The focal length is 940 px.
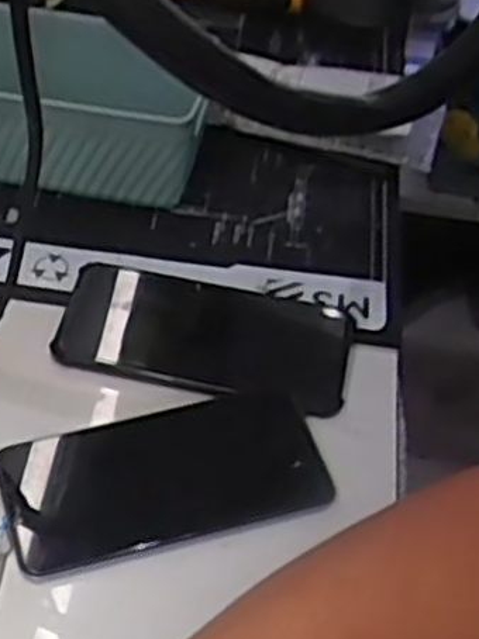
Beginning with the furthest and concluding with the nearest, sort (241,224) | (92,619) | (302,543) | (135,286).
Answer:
(241,224) → (135,286) → (302,543) → (92,619)

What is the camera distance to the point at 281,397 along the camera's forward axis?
517 mm

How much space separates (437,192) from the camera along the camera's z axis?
4.924 feet

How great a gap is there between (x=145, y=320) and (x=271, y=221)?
0.13 metres

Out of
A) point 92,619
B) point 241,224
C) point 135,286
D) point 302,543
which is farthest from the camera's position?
point 241,224

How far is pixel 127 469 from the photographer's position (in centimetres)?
46.7

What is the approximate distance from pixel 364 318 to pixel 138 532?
204 millimetres

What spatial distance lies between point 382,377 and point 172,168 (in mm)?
192

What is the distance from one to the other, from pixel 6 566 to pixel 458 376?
126.9 centimetres

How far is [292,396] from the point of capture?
51.9 centimetres

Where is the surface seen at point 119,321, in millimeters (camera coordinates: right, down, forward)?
(-69, 1, 537)

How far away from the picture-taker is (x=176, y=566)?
1.461 ft

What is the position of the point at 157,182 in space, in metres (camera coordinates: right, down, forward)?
(-0.054, -0.088, 0.619)

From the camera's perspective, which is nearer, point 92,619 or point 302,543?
point 92,619

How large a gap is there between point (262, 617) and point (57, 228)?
0.33m

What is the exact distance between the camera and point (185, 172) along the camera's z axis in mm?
616

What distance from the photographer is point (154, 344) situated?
0.53 m

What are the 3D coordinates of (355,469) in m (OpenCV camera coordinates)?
(0.061, 0.079, 0.497)

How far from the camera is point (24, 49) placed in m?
0.27

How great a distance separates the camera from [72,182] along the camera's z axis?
2.053ft

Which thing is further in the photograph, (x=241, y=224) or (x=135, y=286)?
(x=241, y=224)

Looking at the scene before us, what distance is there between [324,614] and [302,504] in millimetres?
135

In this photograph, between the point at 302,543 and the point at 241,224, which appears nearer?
the point at 302,543
